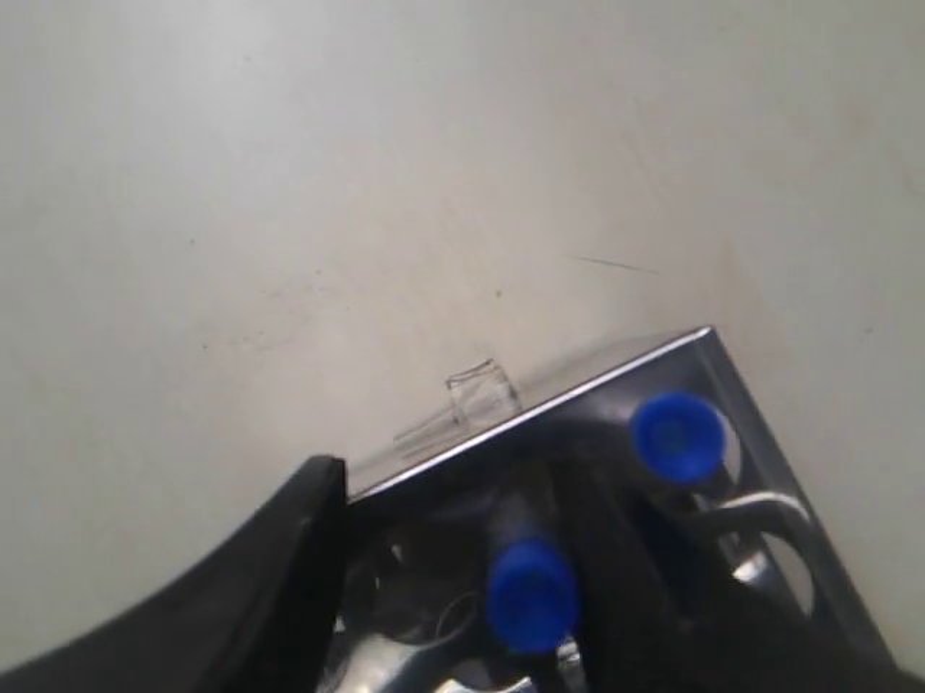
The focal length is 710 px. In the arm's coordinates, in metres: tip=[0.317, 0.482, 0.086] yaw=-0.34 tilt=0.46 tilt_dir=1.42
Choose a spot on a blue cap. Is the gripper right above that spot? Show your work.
Blue cap: pixel (531, 605)
Where the gripper would land: (460, 499)
Error right in the image ≈ 0.011 m
Error up in the image ≈ -0.007 m
Image right, in the arm's axes = (cos(yaw), sin(yaw)) = (cos(-0.34), sin(-0.34)) = (0.943, -0.333)
Image up, in the arm's axes = (-sin(yaw), cos(yaw)) = (0.333, 0.943)
Move = error right * image right + error up * image up = 0.011 * (0.943, -0.333) + (-0.007) * (0.333, 0.943) = (0.008, -0.010) m
Goal = tip + move = (0.317, 0.482) + (0.008, -0.010) = (0.325, 0.472) m
Length of the move = sqrt(0.008^2 + (-0.010)^2) = 0.013 m
Lined up (within 0.02 m)? 0.013 < 0.02, so yes
